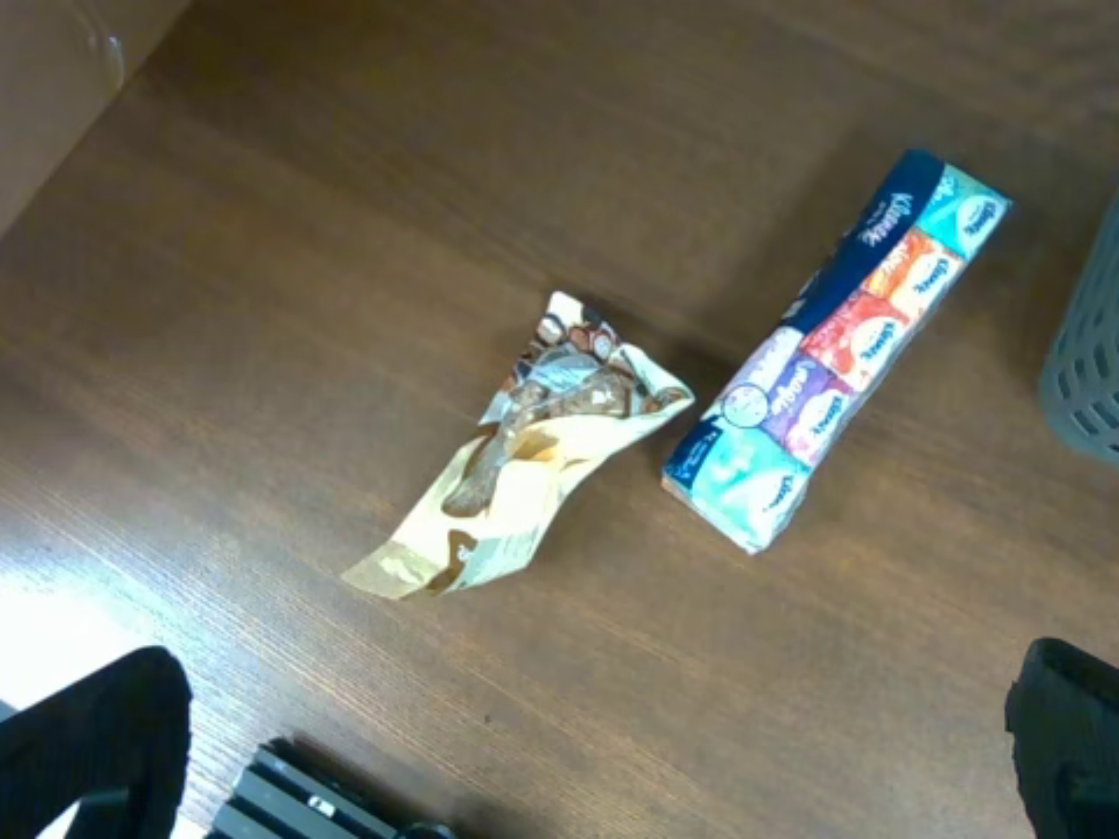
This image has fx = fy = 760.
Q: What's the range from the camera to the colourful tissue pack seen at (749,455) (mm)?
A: 420 mm
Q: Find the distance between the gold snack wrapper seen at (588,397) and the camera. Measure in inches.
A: 17.2 in
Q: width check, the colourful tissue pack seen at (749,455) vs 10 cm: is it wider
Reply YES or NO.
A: NO
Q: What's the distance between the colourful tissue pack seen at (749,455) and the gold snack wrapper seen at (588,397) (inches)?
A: 3.8 in
